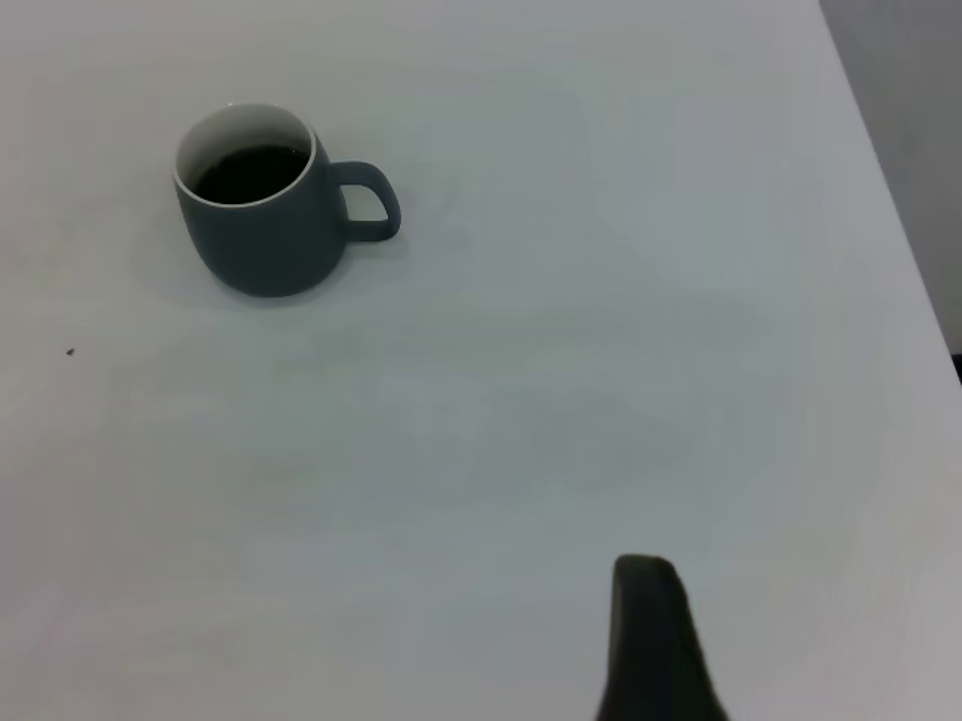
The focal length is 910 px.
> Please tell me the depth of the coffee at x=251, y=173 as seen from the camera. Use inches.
23.0 in
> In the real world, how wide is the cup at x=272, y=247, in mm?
97 mm
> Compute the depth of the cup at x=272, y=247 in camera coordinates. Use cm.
54.4 cm
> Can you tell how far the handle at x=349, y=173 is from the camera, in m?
0.570 m
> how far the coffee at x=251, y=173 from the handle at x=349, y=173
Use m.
0.066 m
